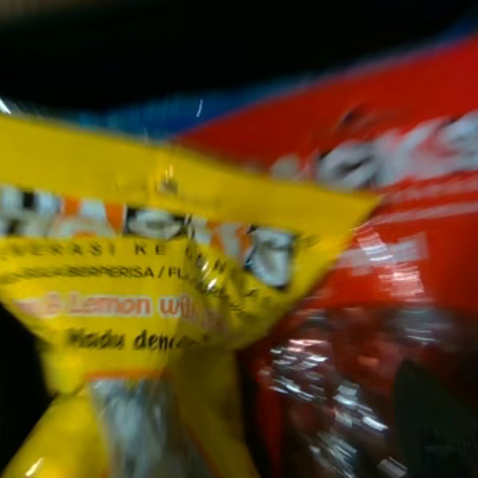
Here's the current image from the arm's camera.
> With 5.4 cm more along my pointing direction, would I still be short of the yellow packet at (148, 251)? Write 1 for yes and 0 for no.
0
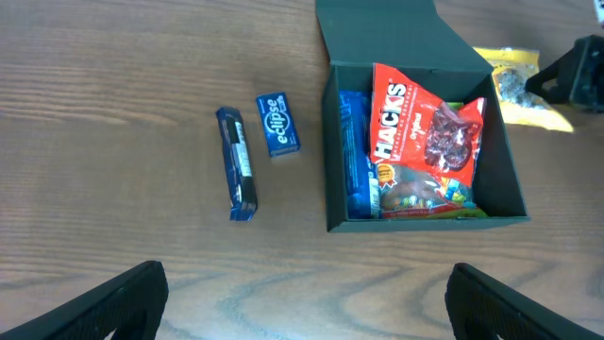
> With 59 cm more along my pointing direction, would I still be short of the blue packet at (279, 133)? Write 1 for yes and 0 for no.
0
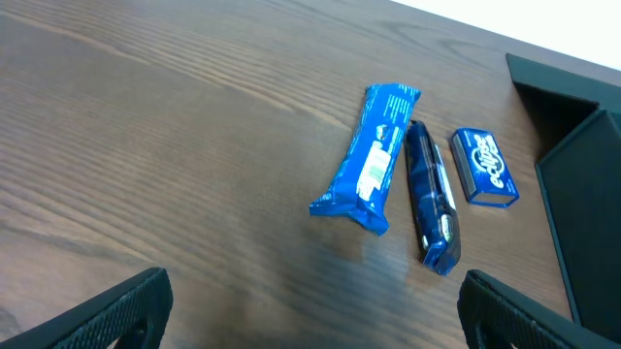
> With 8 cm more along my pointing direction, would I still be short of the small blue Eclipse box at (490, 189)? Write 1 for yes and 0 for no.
1
